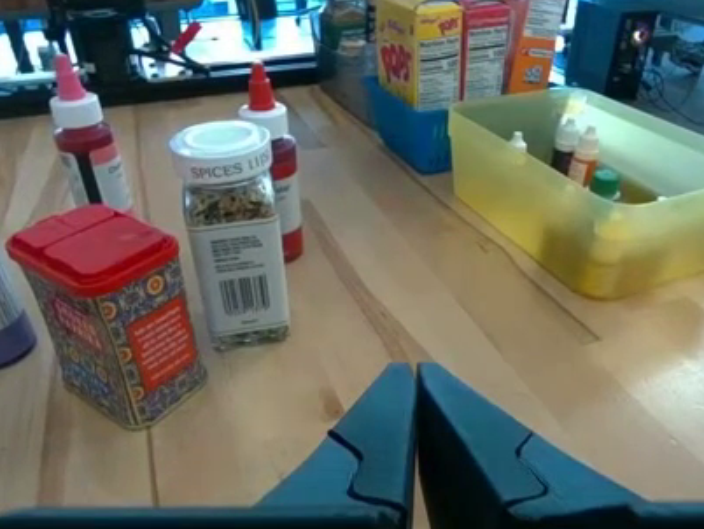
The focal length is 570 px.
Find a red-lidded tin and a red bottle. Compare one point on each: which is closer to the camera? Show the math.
Red-lidded tin: pixel (97, 258), depth ~ 22.2 cm
Red bottle: pixel (260, 109), depth ~ 31.9 cm
Depths: 22.2 < 31.9
Closer: red-lidded tin
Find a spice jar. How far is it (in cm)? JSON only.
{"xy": [221, 149], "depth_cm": 24.3}
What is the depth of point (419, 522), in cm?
22.0
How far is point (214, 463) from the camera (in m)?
0.243
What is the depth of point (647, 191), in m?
0.416
